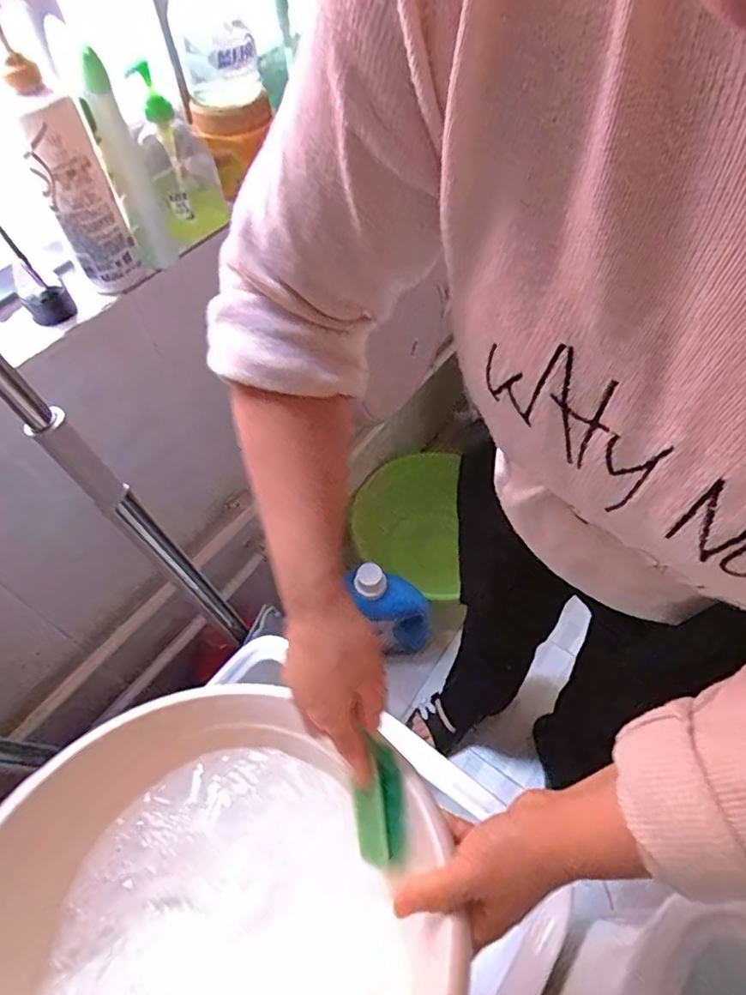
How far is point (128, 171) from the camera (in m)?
0.546
